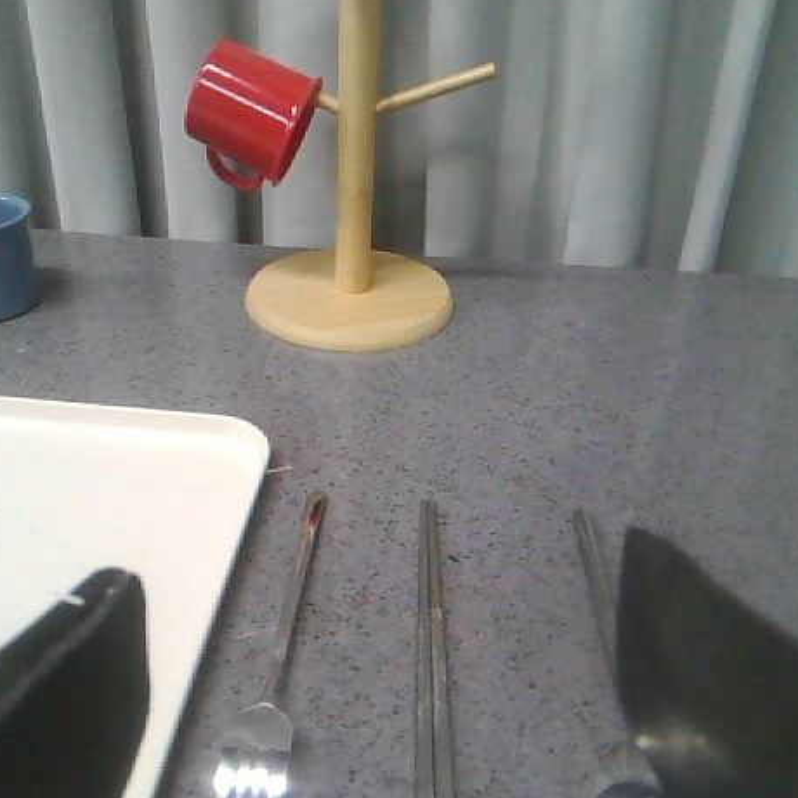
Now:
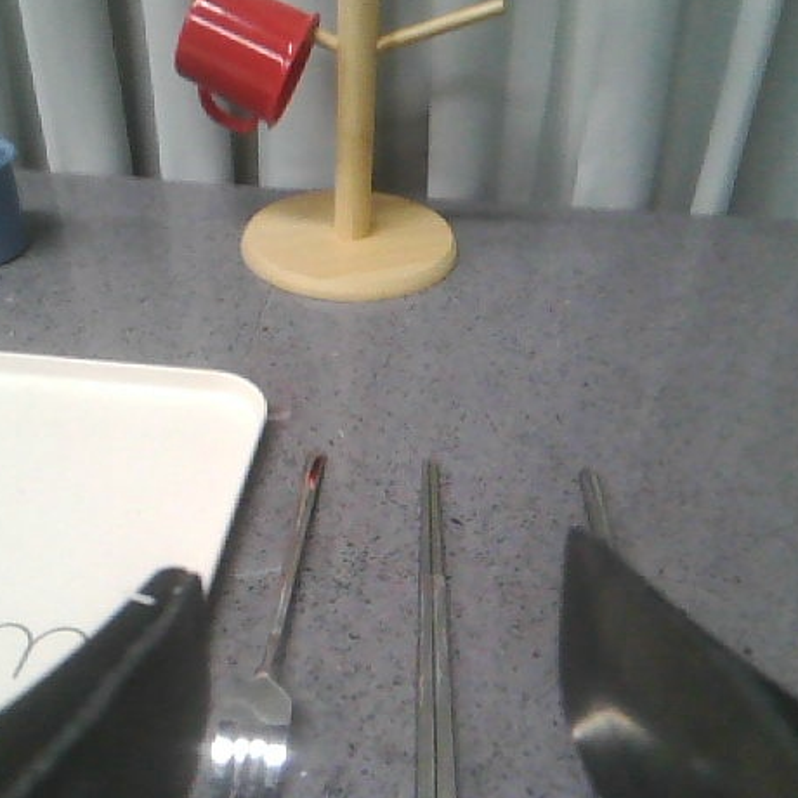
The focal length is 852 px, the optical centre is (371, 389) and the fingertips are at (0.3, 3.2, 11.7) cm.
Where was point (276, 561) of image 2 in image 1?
[278, 596]
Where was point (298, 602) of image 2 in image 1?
[299, 635]
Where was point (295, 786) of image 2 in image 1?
out of view
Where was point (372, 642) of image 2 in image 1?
[371, 673]
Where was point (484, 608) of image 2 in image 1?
[481, 641]
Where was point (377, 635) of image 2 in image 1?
[376, 667]
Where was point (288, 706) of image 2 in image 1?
[290, 733]
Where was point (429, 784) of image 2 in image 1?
out of view
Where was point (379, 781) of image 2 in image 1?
out of view
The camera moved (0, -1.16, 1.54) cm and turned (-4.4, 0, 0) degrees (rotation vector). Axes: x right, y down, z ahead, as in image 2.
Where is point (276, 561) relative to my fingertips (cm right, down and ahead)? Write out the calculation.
Match in image 1: (278, 596)
Lens distortion: small
Corrected for the turn = (278, 596) rotated by (4.4, 0, 0) degrees = (279, 528)
Parallax in y = 528 - 561 = -33 px
Pixels from centre = 528 - 389 = 139 px
Depth = (focal length * move down - pixels from centre * move ahead) / parallax = (852 * (-1.16) - 139 * 1.54) / (-33) = (-988.32 - 214.06) / (-33) = -1202.38 / (-33) = 36.4 cm
Right of the camera = (x - centre x) * depth / focal length = (276 - 371) * 36.4 / 852 = -4.1 cm
Down from the camera = (y - centre y) * depth / focal length = (561 - 389) * 36.4 / 852 = 7.3 cm
From the fingertips = (right, down, depth) - fingertips = (-4.1, 7.3, 36.4) - (0.3, 3.2, 11.7) = (-4.4, 4.1, 24.7) cm
Between the fingers? no
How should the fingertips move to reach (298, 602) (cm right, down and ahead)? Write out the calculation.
Match in image 1: (299, 635)
Lens distortion: small
Corrected for the turn = (299, 635) rotated by (4.4, 0, 0) degrees = (300, 566)
Parallax in y = 566 - 602 = -36 px
Pixels from centre = 566 - 389 = 177 px
Depth = (focal length * move down - pixels from centre * move ahead) / parallax = (852 * (-1.16) - 177 * 1.54) / (-36) = (-988.32 - 272.58) / (-36) = -1260.9 / (-36) = 35.0 cm
Right of the camera = (x - centre x) * depth / focal length = (298 - 371) * 35.0 / 852 = -3.0 cm
Down from the camera = (y - centre y) * depth / focal length = (602 - 389) * 35.0 / 852 = 8.8 cm
From the fingertips = (right, down, depth) - fingertips = (-3.0, 8.8, 35.0) - (0.3, 3.2, 11.7) = (-3.3, 5.6, 23.3) cm
Between the fingers? no
